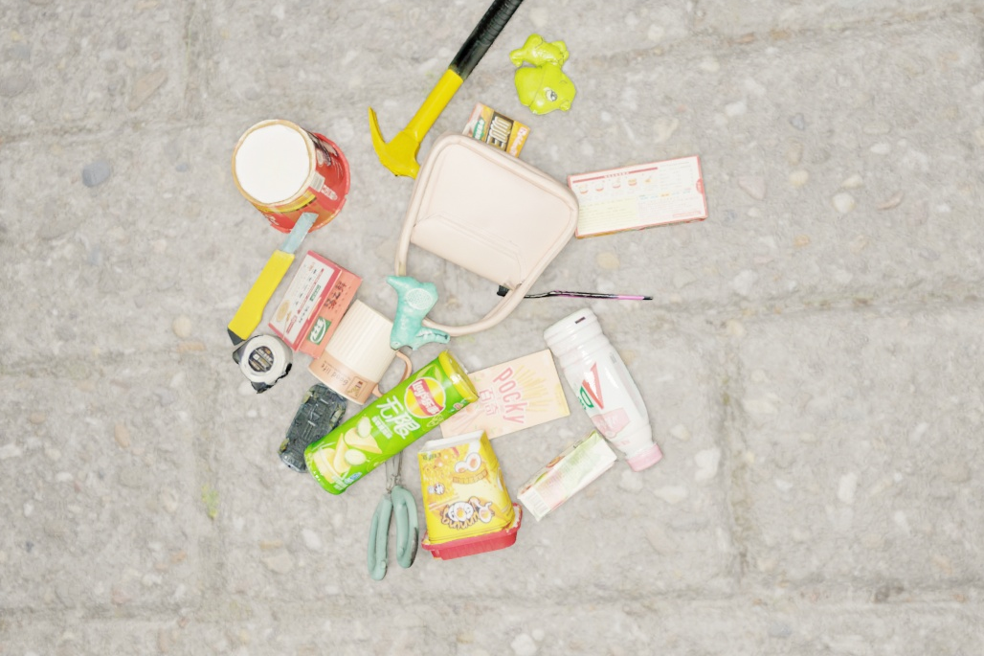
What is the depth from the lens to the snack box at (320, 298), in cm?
107.8
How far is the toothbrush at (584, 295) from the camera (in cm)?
107.6
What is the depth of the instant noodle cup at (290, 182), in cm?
110.6
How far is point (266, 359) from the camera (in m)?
1.115
